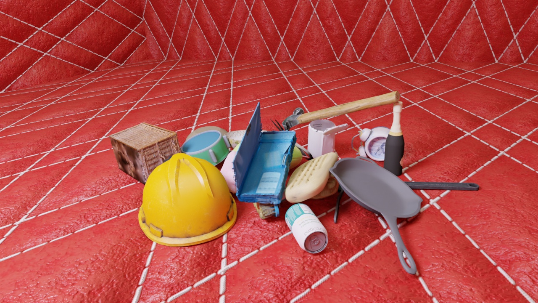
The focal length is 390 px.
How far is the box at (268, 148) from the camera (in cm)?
82.1
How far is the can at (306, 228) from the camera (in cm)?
71.2
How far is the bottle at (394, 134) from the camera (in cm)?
94.5
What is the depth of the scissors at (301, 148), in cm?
105.1
